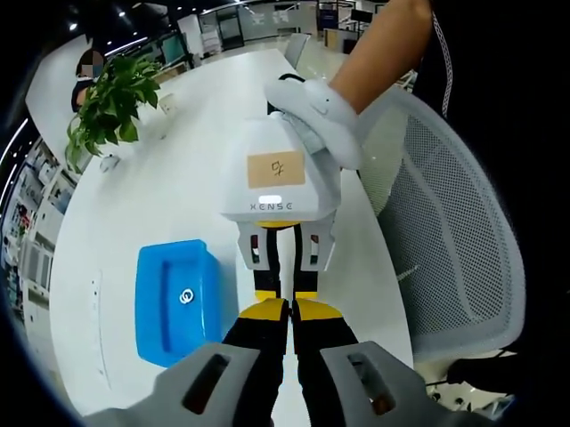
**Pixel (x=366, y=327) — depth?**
191 mm.

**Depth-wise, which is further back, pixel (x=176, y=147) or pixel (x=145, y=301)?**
Pixel (x=176, y=147).

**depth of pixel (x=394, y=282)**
217 mm.

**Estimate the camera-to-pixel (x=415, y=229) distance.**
247 mm.

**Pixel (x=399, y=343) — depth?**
171 mm.

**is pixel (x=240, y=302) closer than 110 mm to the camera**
No.

